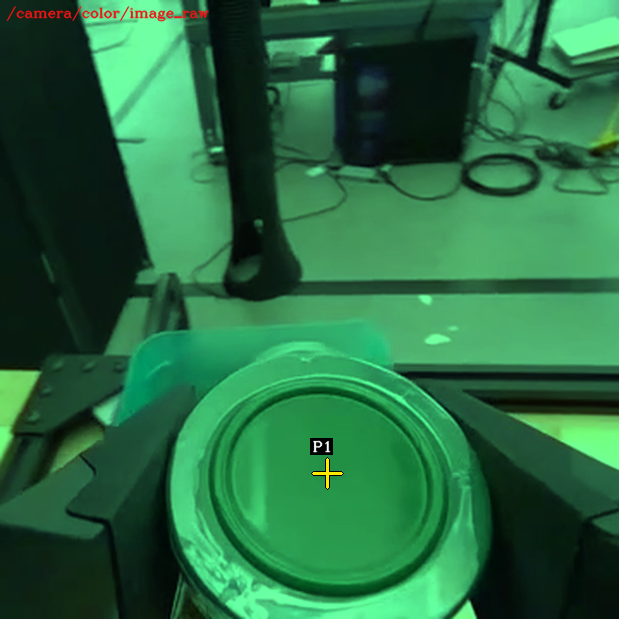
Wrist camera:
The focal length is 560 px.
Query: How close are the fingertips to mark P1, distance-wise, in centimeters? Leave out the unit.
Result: 3.2
